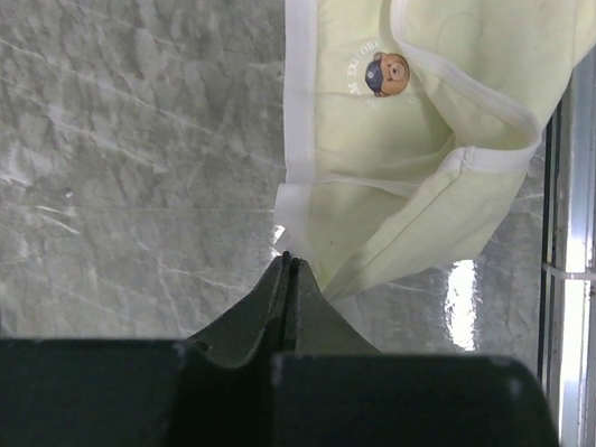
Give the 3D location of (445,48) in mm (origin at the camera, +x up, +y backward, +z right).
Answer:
(81, -200, 69)

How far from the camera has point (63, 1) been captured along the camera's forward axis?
0.799 ft

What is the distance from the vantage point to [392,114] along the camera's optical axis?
218 mm

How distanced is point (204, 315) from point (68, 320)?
8.2cm

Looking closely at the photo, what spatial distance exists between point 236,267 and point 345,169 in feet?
0.26

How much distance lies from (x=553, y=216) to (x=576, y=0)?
0.322ft

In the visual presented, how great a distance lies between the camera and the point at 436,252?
159 millimetres

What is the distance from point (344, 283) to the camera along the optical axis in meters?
0.16

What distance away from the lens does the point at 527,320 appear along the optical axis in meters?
0.22

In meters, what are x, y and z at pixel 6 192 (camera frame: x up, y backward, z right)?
(0.018, -0.257, -0.169)

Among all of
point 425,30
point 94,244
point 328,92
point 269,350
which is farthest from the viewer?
point 94,244

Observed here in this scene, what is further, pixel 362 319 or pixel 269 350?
pixel 362 319

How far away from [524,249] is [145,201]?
0.20 m

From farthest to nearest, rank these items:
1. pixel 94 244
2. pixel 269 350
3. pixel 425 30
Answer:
pixel 94 244
pixel 425 30
pixel 269 350

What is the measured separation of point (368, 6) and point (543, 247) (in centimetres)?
14.9

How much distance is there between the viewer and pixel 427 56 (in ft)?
0.63

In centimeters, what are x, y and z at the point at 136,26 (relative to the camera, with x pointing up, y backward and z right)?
(10.7, -23.8, -8.8)

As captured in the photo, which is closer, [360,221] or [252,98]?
[360,221]

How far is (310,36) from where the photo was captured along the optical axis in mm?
223

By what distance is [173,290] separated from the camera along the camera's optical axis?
0.803ft

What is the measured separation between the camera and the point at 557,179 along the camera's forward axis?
0.21 m

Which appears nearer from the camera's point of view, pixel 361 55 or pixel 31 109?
pixel 361 55

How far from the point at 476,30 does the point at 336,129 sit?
79 mm
